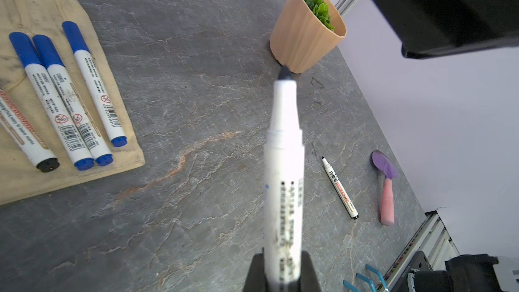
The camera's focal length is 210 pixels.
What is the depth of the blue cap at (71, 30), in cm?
22.4
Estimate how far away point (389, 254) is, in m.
0.41
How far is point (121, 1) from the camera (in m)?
0.29
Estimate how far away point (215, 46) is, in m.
0.36
